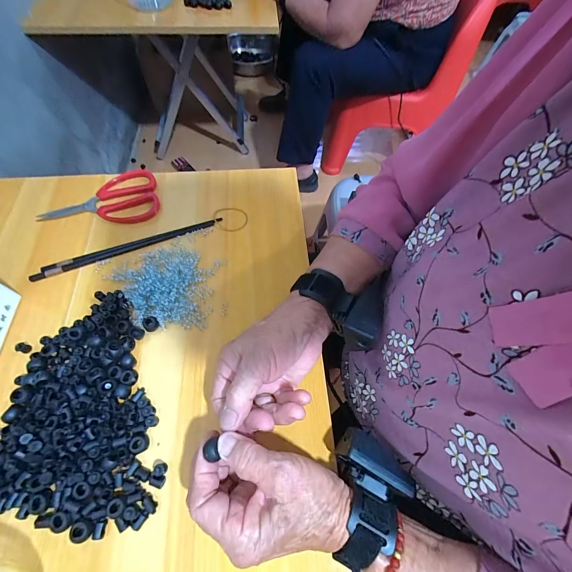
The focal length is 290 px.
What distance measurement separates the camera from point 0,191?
16.97 inches

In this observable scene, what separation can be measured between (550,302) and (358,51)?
0.87 m

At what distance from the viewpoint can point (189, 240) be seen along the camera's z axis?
0.40 m

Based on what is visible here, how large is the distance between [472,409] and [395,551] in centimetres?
11.5

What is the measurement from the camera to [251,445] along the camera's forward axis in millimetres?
232

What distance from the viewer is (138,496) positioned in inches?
10.50

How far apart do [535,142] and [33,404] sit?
1.526ft

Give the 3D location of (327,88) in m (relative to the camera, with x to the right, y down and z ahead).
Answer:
(0.118, -0.562, 0.829)

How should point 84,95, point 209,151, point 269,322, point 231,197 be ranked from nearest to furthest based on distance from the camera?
1. point 269,322
2. point 231,197
3. point 84,95
4. point 209,151

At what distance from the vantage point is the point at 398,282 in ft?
1.00

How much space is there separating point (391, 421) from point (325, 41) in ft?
2.79

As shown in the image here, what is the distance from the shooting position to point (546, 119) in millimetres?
173

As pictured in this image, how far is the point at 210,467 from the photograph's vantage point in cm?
23.4

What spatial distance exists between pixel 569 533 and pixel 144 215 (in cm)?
50.6

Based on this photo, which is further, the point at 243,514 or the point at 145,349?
the point at 145,349

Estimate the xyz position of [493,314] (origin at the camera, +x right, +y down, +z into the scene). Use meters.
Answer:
(0.137, 0.019, 0.192)

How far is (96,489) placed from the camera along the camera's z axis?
0.27 m

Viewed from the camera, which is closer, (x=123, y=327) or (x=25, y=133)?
(x=123, y=327)

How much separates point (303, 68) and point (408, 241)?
699 millimetres

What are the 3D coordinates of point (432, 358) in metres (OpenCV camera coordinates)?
(0.124, 0.061, 0.247)

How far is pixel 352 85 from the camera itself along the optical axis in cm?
84.0

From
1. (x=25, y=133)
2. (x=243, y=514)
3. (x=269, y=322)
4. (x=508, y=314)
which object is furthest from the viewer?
(x=25, y=133)

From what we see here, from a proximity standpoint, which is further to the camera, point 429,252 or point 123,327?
point 123,327
